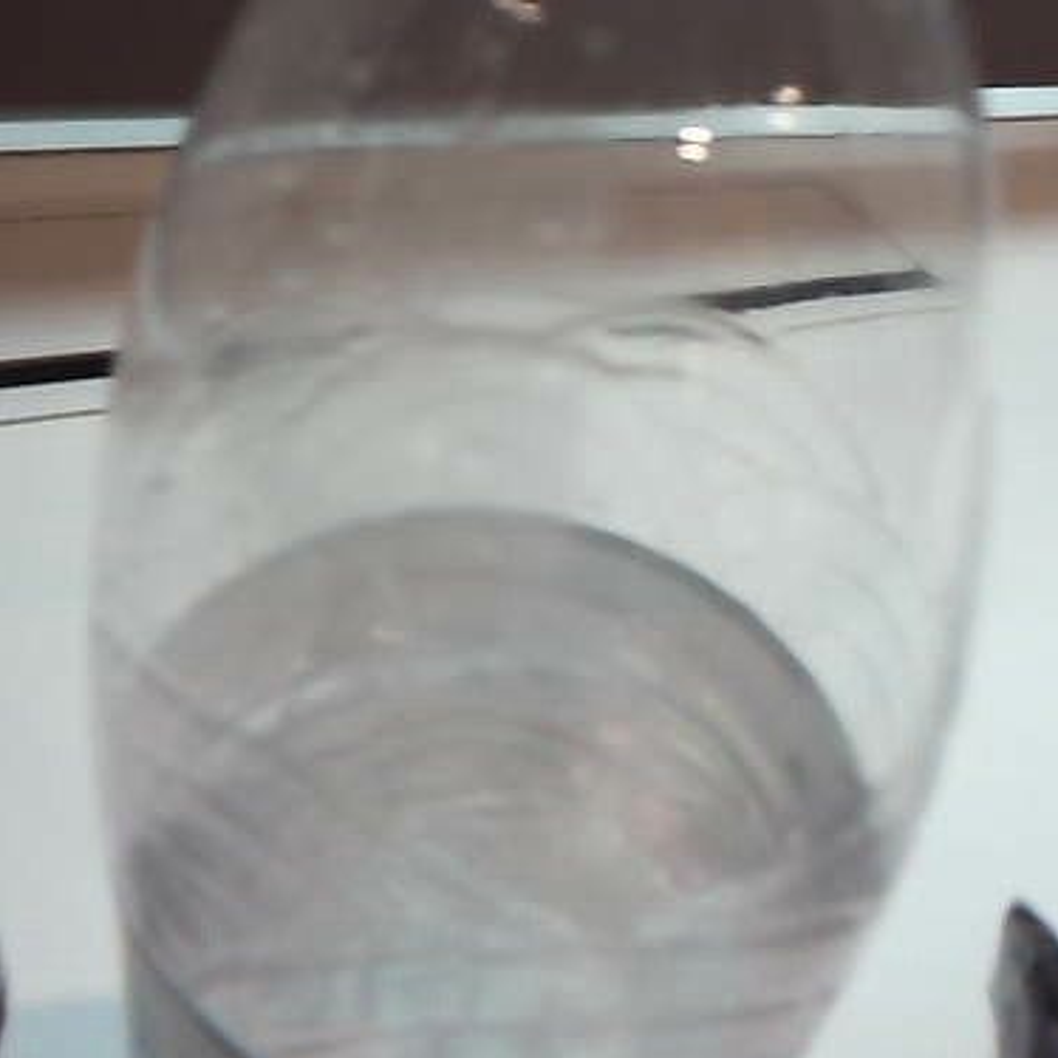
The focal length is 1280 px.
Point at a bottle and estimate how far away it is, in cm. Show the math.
Location: (538, 507)
Edges: (111, 427), (973, 468)
Size in pixels = sqrt((973 - 111)^2 + (468 - 427)^2) = 863 px
Real size ≈ 24.9 cm
Distance from the camera = focal length * real size / size in pixels = 1280 * 24.9 / 863 = 36.9 cm
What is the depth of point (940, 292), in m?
0.489
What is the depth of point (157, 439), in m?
0.333
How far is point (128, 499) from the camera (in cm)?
31.5
